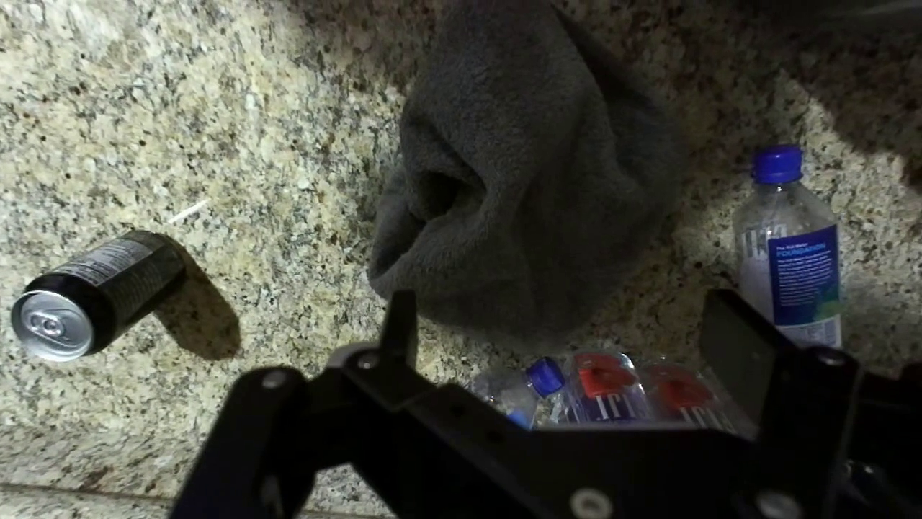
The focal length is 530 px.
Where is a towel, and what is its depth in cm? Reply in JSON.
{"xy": [533, 166], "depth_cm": 32.5}
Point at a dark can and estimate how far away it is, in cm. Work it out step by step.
Position in the image: (101, 295)
Edge pixels: (79, 256), (119, 336)
Span in pixels = sqrt((119 - 79)**2 + (336 - 256)**2) = 89 px
Actual span ~ 6.5 cm
Distance = focal length * actual span / span in pixels = 530 * 6.5 / 89 = 38.7 cm
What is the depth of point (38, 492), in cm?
46.0
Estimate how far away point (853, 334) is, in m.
0.484
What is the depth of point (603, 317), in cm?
48.3
